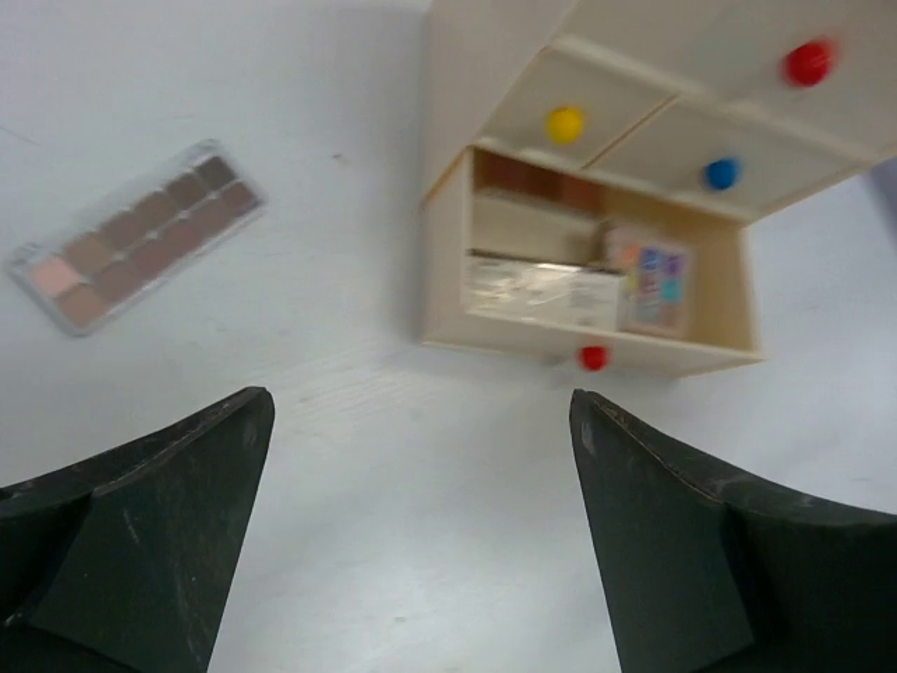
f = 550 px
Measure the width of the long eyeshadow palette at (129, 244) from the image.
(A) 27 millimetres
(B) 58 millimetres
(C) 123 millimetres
(B)
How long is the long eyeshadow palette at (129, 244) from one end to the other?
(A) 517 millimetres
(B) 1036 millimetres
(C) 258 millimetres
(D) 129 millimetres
(D)
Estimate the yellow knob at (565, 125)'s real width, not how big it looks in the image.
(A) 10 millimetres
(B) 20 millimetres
(B)
